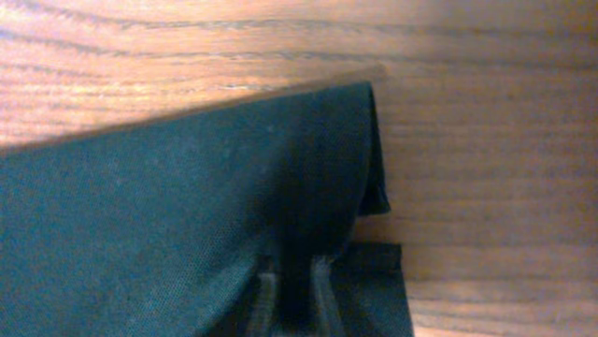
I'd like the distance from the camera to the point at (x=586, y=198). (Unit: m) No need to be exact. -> 0.10 m from the camera.
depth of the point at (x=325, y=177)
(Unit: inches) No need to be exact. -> Close to 4 in.
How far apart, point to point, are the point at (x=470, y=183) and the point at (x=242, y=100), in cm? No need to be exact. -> Best guess: 9 cm.
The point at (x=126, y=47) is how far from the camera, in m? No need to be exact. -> The depth is 0.12 m.
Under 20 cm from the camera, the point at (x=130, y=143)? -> Yes.
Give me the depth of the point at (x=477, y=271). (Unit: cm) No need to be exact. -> 10 cm, roughly.
